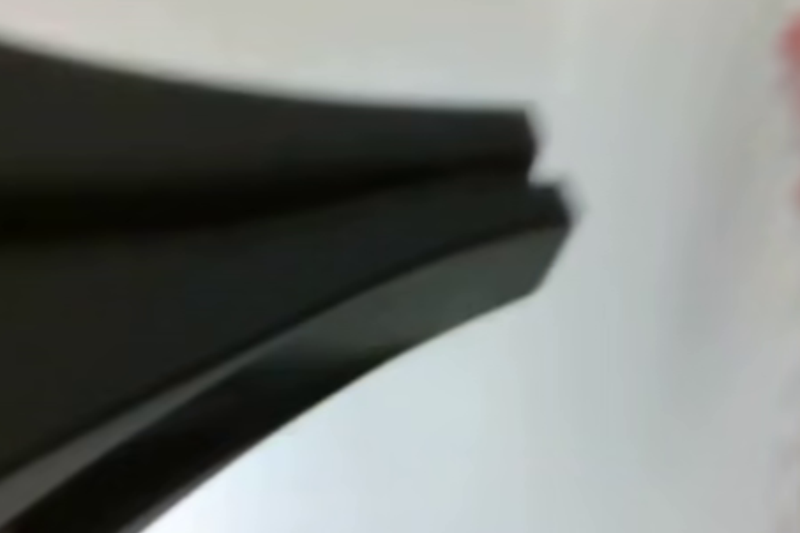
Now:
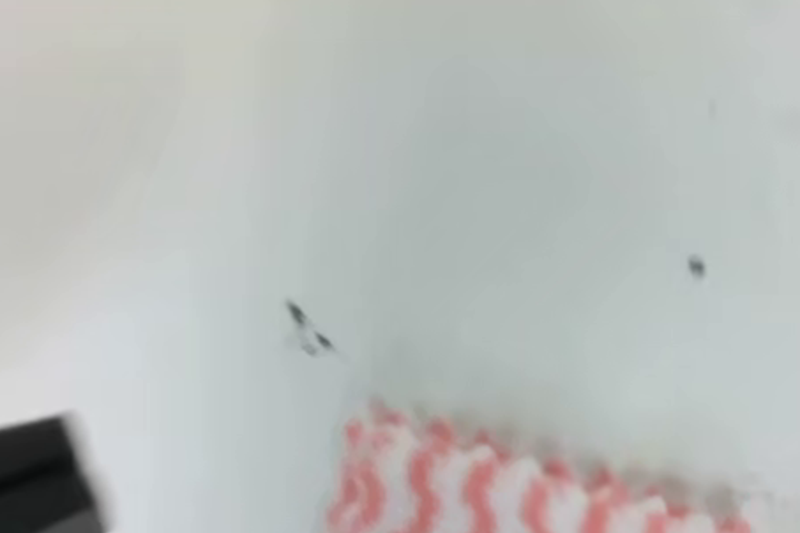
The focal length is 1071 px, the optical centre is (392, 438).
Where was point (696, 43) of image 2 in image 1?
out of view
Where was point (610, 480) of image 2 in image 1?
out of view
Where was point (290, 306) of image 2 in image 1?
out of view
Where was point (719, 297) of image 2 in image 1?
out of view
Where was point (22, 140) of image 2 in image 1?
out of view
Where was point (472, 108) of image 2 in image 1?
out of view
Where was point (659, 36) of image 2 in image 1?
out of view
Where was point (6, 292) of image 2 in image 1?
out of view
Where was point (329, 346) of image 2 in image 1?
out of view
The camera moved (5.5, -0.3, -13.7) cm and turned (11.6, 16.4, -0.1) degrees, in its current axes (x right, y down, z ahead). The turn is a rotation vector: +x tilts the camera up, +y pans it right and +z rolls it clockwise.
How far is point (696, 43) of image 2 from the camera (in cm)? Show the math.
Same point in image 1: out of view, so can't triangulate
Estimated depth ~ 25.2 cm
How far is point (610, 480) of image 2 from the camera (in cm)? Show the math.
Same point in image 1: out of view, so can't triangulate
Estimated depth ~ 26.0 cm
